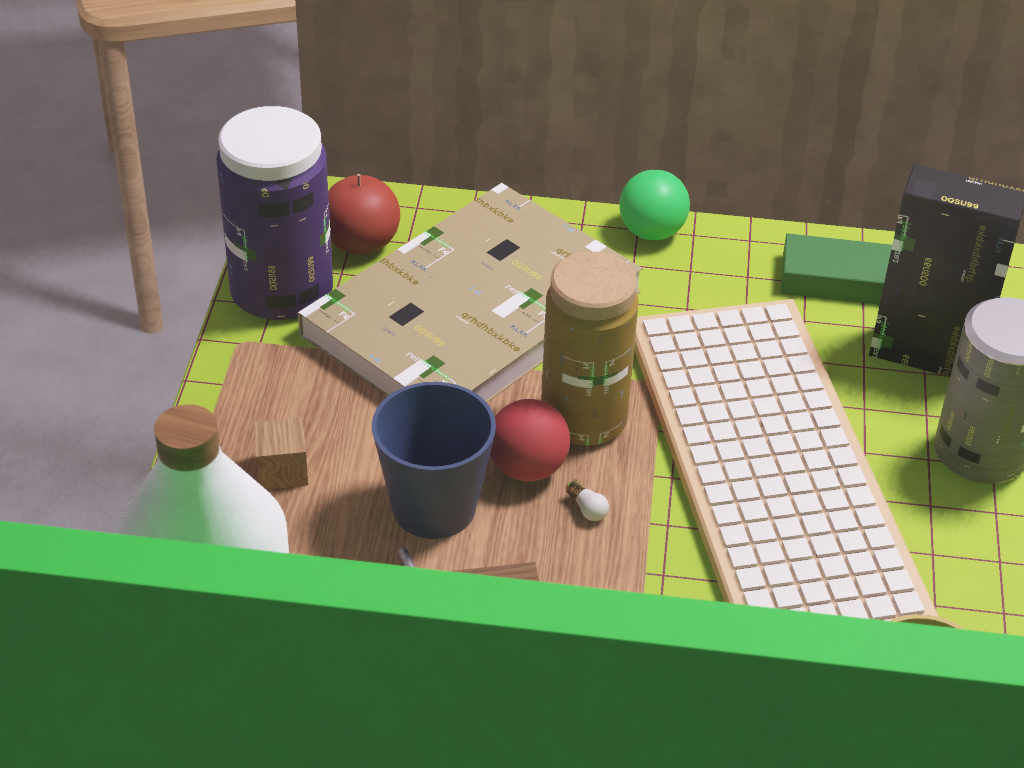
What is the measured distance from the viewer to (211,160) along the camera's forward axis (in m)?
2.637

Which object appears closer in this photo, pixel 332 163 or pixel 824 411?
pixel 824 411

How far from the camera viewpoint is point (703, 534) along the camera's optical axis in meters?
1.277

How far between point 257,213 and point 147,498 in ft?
1.496

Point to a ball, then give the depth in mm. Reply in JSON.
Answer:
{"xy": [529, 440], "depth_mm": 1279}

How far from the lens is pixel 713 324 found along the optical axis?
141.5cm

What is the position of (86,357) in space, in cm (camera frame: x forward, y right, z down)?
(234.6, -52.5, -3.3)

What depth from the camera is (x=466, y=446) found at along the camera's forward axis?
128.8cm

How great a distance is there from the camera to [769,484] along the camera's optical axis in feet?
4.262

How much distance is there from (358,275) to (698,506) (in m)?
0.328

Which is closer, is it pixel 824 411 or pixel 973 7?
pixel 824 411

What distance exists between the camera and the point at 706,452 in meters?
1.320

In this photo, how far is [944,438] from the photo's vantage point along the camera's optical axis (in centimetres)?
132.4

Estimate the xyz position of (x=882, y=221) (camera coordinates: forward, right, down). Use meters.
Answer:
(1.778, 0.346, -0.152)

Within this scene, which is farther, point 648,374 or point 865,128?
point 865,128

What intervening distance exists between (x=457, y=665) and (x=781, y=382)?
30.89 inches

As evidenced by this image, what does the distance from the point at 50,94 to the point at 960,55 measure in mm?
1525

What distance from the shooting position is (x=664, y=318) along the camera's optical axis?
1.423 m
